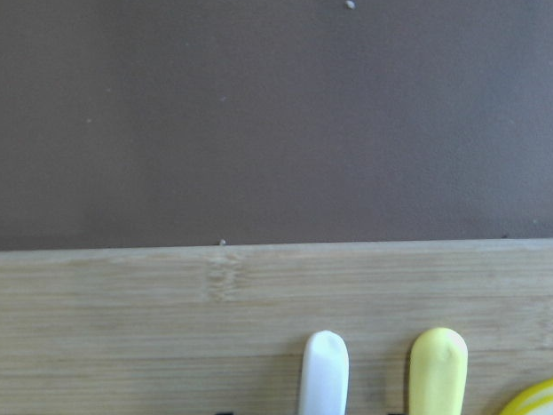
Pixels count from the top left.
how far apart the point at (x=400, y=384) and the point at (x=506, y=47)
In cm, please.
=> 14.4 cm
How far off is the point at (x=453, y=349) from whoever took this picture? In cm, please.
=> 15.4 cm
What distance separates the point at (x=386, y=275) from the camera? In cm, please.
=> 16.0 cm
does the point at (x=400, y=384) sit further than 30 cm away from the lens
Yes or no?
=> No
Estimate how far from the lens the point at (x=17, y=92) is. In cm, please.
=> 16.7 cm
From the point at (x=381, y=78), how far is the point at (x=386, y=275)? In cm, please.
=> 8.0 cm
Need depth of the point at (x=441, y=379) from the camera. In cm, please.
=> 15.4 cm
